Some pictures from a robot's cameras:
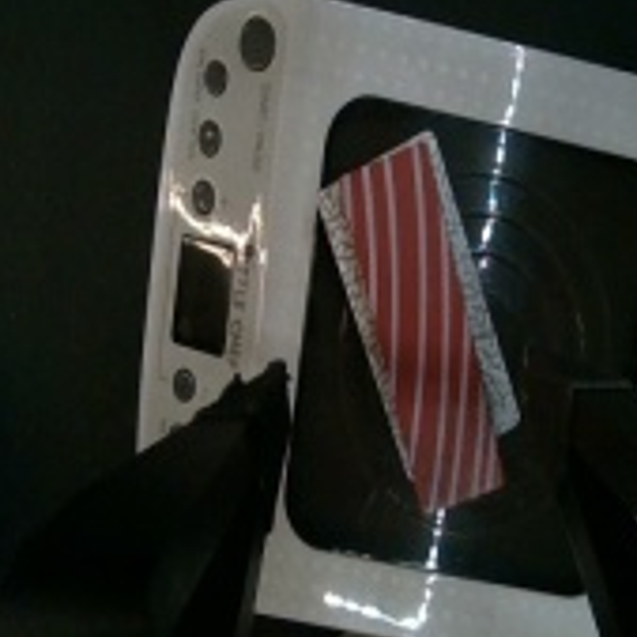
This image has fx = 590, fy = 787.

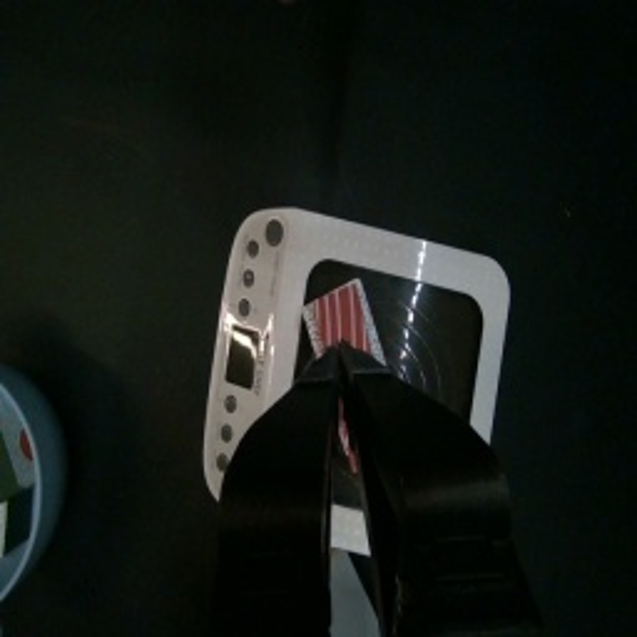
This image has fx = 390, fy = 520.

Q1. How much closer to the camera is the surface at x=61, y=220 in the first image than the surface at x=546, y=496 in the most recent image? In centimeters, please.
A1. 3 cm.

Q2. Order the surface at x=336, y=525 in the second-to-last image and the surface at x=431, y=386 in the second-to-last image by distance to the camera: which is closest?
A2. The surface at x=431, y=386 in the second-to-last image.

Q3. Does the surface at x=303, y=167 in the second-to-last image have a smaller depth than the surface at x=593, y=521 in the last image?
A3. Yes.

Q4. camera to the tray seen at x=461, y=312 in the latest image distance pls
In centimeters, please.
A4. 25 cm.

